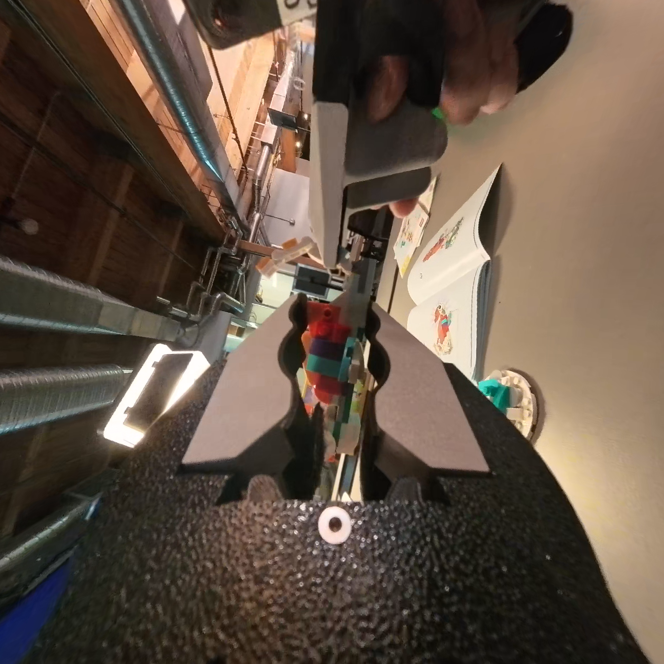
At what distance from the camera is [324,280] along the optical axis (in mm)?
2334

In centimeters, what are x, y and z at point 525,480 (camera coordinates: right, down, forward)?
(4.2, 3.2, 6.0)

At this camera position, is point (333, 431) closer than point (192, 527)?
No

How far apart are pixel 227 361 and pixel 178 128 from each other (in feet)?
13.34

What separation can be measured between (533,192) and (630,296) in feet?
0.47

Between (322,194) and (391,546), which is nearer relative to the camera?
(391,546)

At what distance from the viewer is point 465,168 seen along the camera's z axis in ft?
1.32

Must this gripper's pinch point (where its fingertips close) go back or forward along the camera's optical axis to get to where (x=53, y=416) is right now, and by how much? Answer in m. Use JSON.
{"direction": "forward", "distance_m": 2.085}

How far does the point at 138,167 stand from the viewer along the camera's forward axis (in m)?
3.24

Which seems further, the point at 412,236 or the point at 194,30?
the point at 194,30

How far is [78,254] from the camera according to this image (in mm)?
2737

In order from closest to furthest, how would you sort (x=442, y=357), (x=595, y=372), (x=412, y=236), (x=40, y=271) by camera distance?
(x=595, y=372) < (x=442, y=357) < (x=412, y=236) < (x=40, y=271)

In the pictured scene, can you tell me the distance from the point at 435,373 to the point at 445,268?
297mm

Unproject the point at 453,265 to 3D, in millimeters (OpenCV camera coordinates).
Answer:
(146, -80, 335)

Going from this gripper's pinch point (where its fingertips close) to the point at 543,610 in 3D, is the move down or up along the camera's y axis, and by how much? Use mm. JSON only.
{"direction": "down", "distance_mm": 56}

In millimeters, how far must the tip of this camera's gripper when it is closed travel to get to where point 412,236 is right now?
487

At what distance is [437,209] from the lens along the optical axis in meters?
0.47

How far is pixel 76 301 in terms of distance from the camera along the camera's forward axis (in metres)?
2.29

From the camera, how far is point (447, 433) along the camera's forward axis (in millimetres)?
70

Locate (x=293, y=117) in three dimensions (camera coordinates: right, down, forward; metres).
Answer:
(-0.408, -2.267, 2.948)

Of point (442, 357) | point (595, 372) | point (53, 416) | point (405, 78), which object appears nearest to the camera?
point (405, 78)

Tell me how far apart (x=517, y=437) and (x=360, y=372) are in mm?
70

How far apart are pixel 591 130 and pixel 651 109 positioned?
0.132 feet

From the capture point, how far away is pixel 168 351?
62.5 cm

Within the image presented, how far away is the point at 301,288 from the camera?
2.38 m

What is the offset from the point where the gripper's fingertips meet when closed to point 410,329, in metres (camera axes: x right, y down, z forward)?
(0.120, 0.011, 0.275)

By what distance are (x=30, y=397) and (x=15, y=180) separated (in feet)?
5.59
